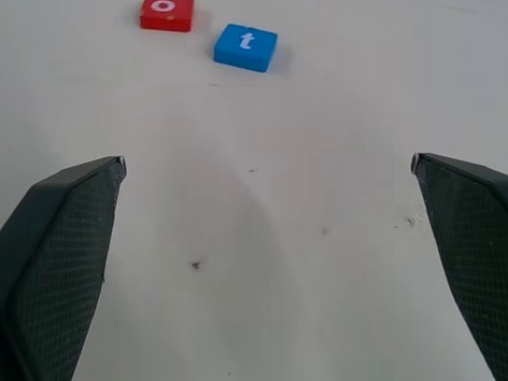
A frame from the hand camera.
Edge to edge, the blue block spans 3.2 cm.
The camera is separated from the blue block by 24.4 cm.
